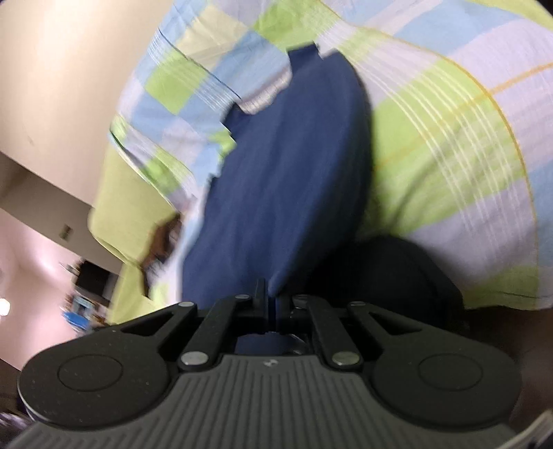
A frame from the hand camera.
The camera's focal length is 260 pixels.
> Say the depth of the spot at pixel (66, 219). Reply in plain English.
It's roughly 2.43 m from the lens.
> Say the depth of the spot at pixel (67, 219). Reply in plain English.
It's roughly 2.44 m from the lens.
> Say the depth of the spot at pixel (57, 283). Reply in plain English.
It's roughly 2.81 m from the lens.
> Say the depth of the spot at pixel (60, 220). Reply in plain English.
It's roughly 2.38 m from the lens.
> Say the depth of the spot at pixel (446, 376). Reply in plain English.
It's roughly 0.05 m from the lens.
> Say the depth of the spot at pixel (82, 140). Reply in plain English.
It's roughly 1.15 m from the lens.
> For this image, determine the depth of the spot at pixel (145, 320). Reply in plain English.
About 0.07 m.
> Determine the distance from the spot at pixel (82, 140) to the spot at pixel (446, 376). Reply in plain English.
Close to 1.71 m.
